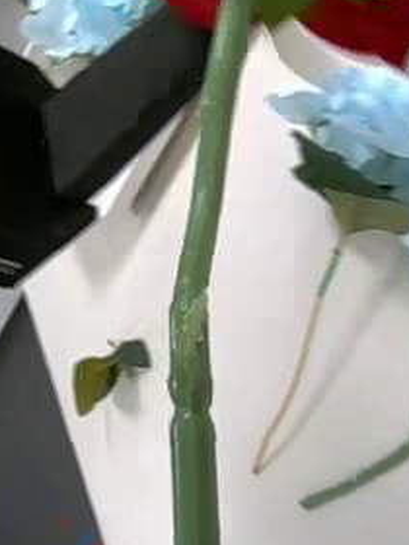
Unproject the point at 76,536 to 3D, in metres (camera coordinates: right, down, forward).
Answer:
(-0.361, 0.745, 2.165)

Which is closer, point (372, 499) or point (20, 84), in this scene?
point (20, 84)

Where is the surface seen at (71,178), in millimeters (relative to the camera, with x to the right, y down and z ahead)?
(-35, -25, 197)

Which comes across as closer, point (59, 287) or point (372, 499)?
point (372, 499)

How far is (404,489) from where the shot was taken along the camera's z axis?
0.45 metres

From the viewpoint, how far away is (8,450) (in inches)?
106.24

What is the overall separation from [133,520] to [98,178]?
51.9 centimetres

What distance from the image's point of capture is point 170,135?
2.580ft

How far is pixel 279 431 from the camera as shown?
546 mm

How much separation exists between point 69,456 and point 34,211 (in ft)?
7.38

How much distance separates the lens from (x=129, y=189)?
783 millimetres

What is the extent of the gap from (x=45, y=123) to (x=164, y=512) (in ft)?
1.58

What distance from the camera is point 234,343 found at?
2.026ft

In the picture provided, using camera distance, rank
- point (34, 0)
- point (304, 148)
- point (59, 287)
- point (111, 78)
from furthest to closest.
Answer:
point (59, 287) > point (34, 0) > point (304, 148) > point (111, 78)

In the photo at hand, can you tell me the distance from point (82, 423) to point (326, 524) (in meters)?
0.35

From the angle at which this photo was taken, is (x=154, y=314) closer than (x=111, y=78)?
No

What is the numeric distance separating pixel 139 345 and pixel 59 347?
177 millimetres

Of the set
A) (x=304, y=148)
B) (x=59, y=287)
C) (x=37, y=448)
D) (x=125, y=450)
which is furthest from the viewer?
(x=37, y=448)

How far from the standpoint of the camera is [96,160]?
0.637 feet

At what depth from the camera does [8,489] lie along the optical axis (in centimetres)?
260.9

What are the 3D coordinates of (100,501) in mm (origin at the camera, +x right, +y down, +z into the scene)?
(-97, 212, 712)

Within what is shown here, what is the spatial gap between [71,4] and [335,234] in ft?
1.31

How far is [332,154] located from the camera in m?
0.42
